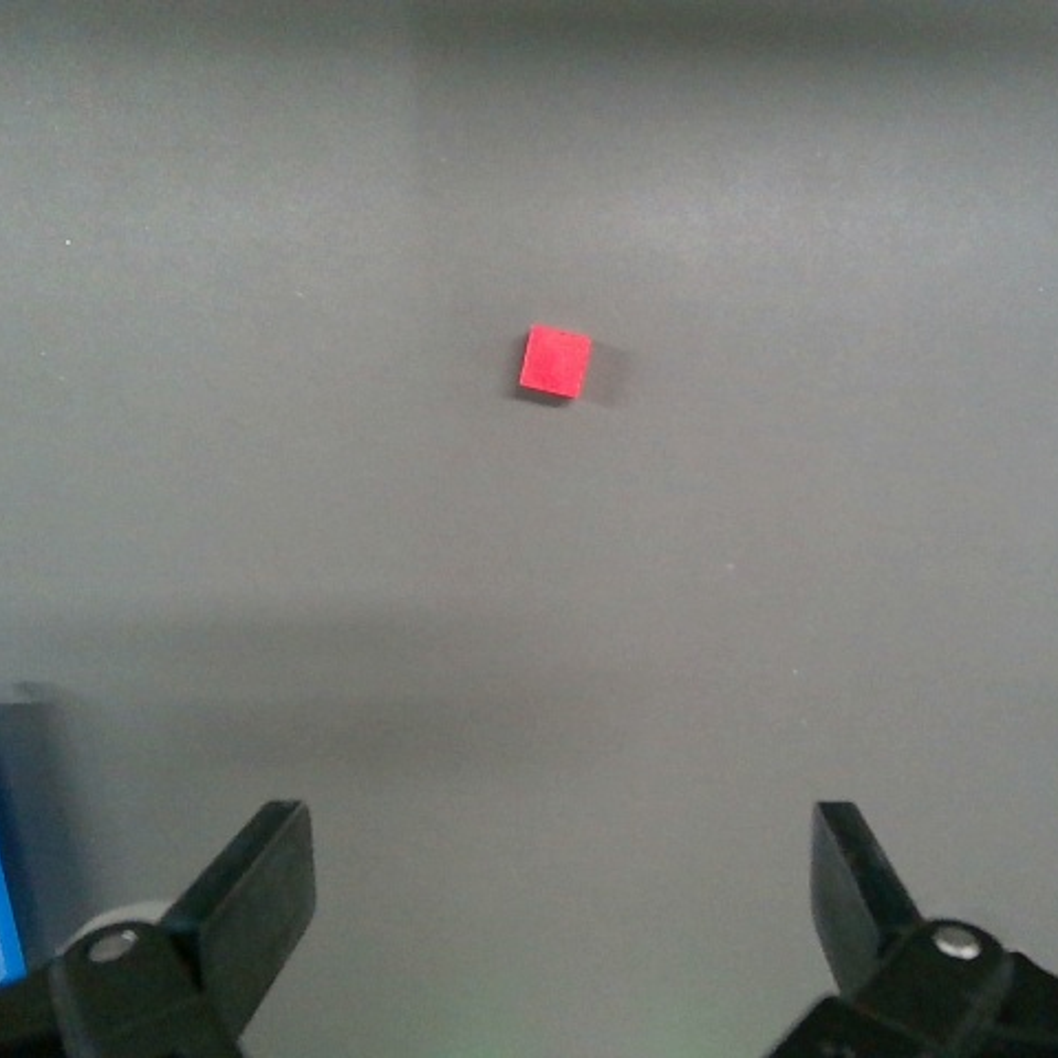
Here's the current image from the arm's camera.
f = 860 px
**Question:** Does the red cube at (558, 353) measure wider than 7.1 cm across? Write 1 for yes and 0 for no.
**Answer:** 0

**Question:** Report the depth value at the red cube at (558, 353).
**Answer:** 51.9 cm

